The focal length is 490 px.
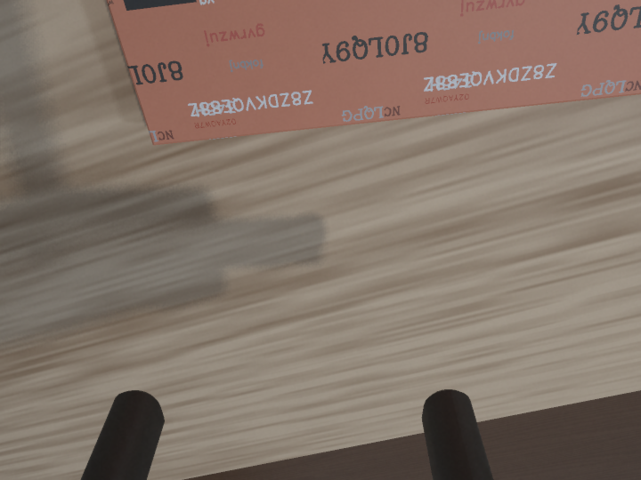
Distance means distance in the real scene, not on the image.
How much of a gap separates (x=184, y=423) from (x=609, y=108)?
0.28 metres

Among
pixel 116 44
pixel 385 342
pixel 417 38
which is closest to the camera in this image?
pixel 417 38

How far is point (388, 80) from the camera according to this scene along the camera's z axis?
0.531 ft

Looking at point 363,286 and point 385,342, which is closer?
point 363,286

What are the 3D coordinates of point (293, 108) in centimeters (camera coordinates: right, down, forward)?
(-0.9, -4.5, 16.7)

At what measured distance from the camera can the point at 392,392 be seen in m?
0.28

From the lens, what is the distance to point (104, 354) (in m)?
0.27

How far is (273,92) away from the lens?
0.16 m

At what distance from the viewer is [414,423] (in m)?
0.30

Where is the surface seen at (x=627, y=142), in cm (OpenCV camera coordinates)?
(12.2, -3.9, 19.6)

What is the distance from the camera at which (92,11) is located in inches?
6.74

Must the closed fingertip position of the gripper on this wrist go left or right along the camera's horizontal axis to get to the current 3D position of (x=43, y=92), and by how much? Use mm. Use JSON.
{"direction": "left", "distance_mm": 98}

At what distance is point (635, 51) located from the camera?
0.16 meters

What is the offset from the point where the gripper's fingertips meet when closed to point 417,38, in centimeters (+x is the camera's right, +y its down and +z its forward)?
(3.8, -10.8, 2.3)

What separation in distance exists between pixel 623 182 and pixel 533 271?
54 millimetres

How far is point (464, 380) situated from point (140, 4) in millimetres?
237

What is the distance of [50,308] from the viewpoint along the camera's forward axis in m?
0.25

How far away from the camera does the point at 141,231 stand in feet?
0.73

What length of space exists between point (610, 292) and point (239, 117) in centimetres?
19.4

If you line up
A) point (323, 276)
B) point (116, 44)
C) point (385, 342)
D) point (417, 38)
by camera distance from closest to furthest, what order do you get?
1. point (417, 38)
2. point (116, 44)
3. point (323, 276)
4. point (385, 342)

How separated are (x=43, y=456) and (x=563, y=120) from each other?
1.169ft

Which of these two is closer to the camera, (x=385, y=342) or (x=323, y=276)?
(x=323, y=276)

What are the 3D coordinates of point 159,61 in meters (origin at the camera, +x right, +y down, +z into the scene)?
(-0.052, -0.058, 0.159)

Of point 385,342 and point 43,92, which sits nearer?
point 43,92

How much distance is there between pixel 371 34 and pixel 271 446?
255mm

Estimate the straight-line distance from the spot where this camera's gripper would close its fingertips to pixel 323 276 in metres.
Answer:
0.11
